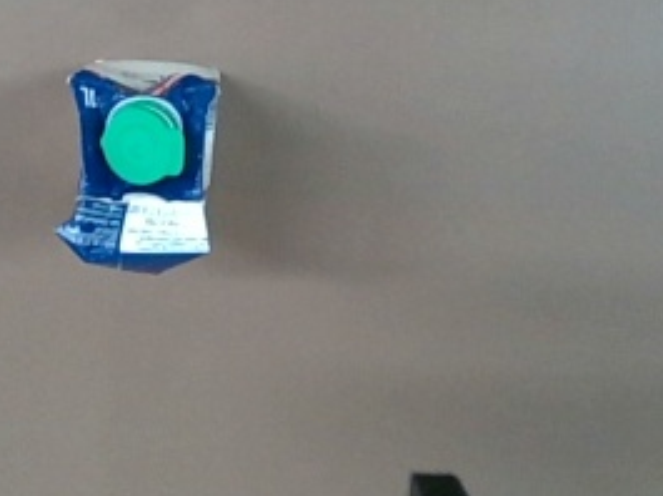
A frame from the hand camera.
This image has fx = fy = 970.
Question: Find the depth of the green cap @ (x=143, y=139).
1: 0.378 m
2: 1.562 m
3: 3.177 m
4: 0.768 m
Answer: 1

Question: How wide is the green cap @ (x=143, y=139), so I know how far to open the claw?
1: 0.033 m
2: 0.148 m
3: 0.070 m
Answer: 1

